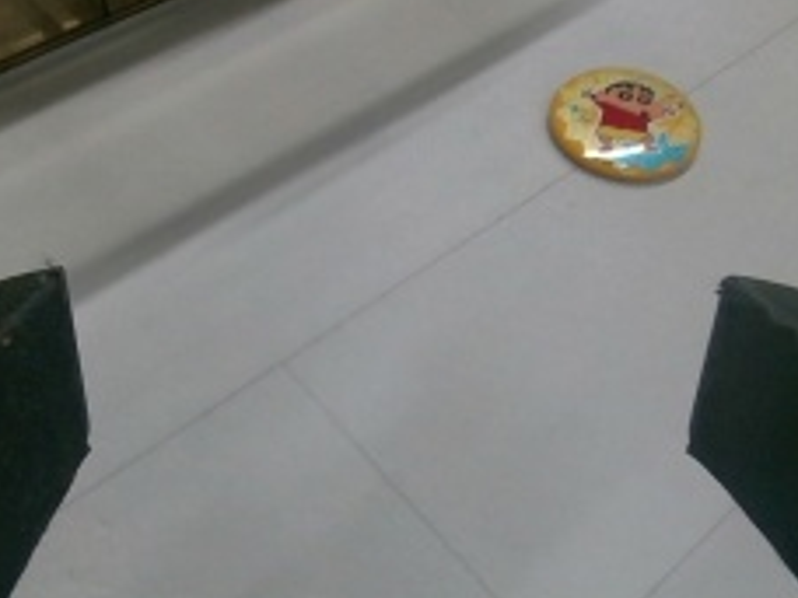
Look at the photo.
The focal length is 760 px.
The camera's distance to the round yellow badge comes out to 22.0 cm.
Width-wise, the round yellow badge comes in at 4.2 cm.
